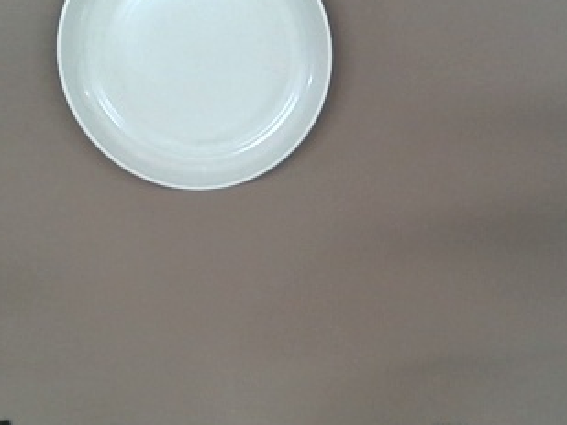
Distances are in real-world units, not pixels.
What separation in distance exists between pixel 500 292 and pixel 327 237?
155 millimetres

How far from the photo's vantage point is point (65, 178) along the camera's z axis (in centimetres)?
56.3

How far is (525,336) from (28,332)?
427mm

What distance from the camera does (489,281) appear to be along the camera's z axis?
60.0 centimetres

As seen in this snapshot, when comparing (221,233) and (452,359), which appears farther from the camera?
(452,359)

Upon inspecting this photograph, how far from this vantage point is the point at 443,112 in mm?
551

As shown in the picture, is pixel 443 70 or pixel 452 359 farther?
pixel 452 359

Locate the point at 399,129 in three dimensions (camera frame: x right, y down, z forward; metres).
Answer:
(0.090, -0.066, 0.555)

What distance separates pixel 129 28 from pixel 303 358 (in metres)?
0.31

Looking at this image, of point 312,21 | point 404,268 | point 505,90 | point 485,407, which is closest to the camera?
point 312,21

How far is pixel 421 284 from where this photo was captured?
60.0 cm

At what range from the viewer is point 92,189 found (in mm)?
566

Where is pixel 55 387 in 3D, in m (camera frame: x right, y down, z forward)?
(-0.200, 0.153, 0.626)

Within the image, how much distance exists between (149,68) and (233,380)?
10.97 inches

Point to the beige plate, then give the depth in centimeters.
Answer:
[195,50], 52.8 centimeters

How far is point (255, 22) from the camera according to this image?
522mm

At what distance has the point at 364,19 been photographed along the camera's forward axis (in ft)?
1.73

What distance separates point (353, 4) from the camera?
52.3 cm
